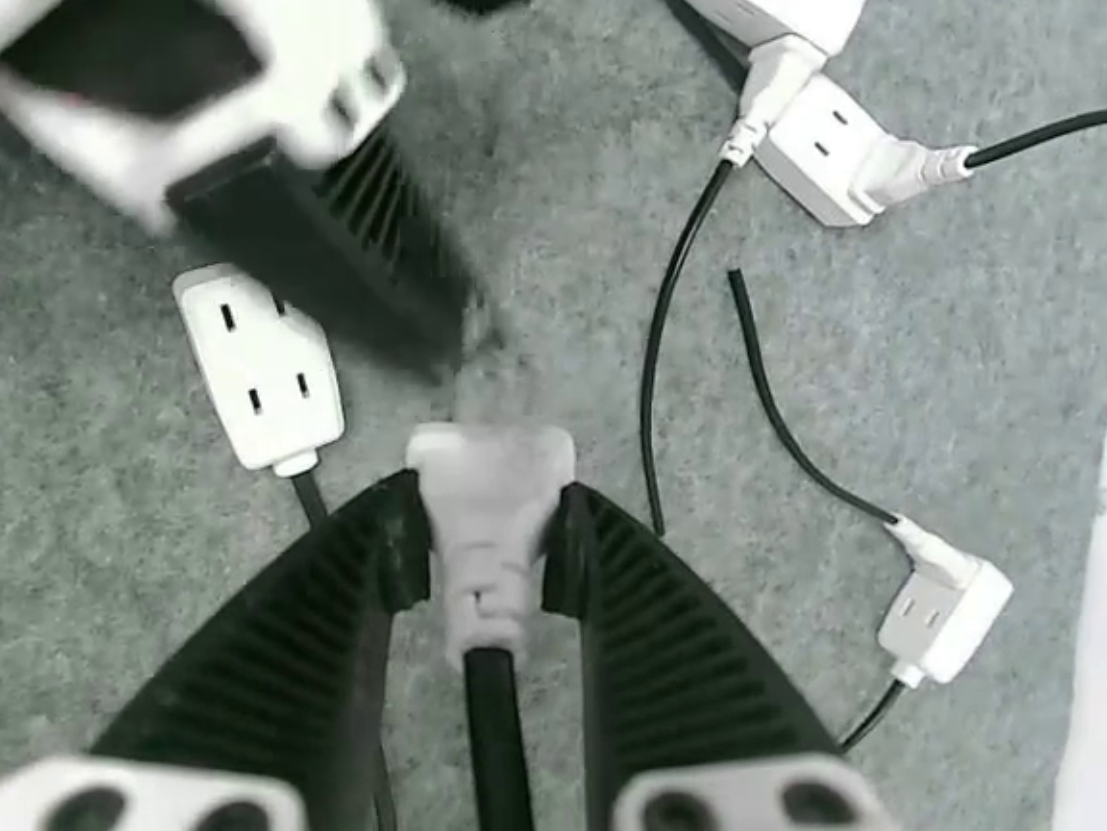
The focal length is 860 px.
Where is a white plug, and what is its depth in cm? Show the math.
Position in the image: (956, 591)
Opposite edges: (892, 668), (957, 548)
Span in the image = √((957 - 892)² + (668 - 548)²) = 136 px
Real span ≈ 5.6 cm
Distance from the camera = focal length · real span / span in the image = 860 · 5.6 / 136 = 35.4 cm
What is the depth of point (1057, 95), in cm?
35.1
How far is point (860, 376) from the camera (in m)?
0.33
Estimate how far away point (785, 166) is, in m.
0.28
